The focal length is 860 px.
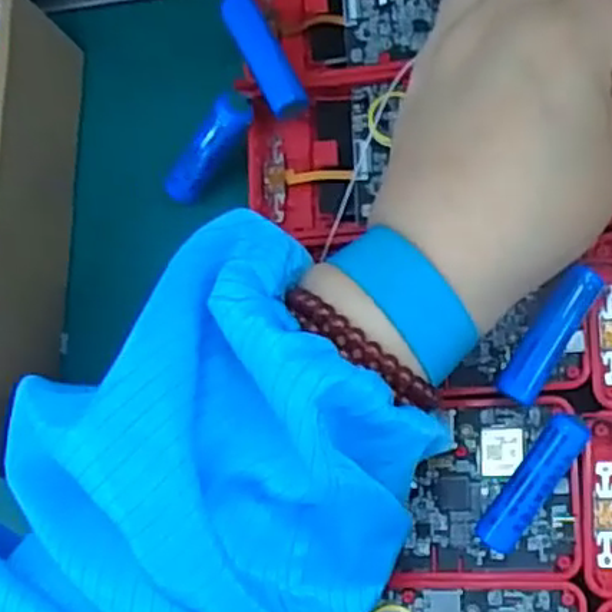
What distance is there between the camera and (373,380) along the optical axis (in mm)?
226

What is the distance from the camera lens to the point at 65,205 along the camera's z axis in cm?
37.6

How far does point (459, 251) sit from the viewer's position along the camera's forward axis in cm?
24.4

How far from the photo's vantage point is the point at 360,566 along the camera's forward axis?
0.252m

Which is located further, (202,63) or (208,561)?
(202,63)

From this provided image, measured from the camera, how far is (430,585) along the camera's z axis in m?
0.290

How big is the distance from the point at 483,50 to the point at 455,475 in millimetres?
142

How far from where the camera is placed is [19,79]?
346 millimetres

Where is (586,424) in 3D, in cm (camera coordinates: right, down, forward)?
(9.5, 4.0, 28.0)

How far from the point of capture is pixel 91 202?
15.29 inches

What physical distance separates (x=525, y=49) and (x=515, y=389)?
0.353ft

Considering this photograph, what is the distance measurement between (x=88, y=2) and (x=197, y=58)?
53mm

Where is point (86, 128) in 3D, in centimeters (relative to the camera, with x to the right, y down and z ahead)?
(-9.4, -7.7, 39.0)

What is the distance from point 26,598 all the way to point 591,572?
17.4 cm

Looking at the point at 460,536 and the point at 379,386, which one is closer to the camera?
the point at 379,386

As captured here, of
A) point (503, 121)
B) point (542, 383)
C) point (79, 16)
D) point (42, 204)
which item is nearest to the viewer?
point (503, 121)

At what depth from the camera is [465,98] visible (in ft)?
0.846

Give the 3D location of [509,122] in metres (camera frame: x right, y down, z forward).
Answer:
(0.059, -0.053, 0.246)

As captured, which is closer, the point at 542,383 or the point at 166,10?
the point at 542,383

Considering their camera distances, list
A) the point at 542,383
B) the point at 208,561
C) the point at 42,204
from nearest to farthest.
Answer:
the point at 208,561
the point at 542,383
the point at 42,204

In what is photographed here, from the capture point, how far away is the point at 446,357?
0.837 feet

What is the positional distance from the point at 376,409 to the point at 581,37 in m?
0.125

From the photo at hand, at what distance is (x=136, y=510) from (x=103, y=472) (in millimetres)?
13
